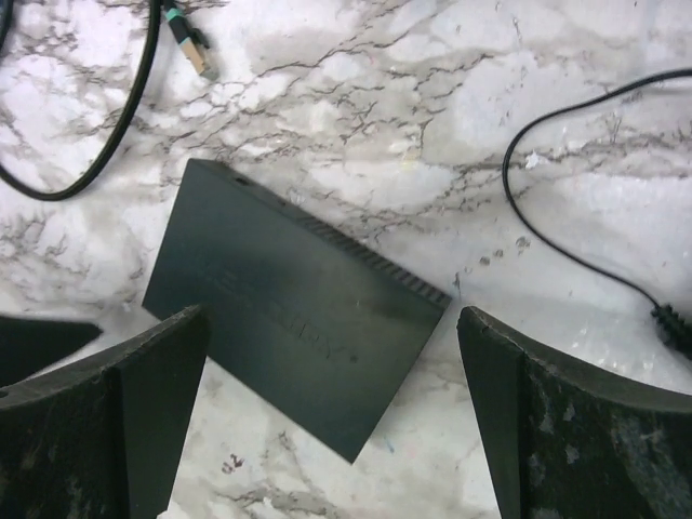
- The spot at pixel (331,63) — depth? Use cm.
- I'd say 21.8 cm.
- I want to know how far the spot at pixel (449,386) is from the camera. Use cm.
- 22.0 cm or so.
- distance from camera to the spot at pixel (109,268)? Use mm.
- The depth is 303 mm.
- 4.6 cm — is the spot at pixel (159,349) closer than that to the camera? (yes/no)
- no
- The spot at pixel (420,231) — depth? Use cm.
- Looks like 21.4 cm.
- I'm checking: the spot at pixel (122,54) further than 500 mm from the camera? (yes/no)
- no
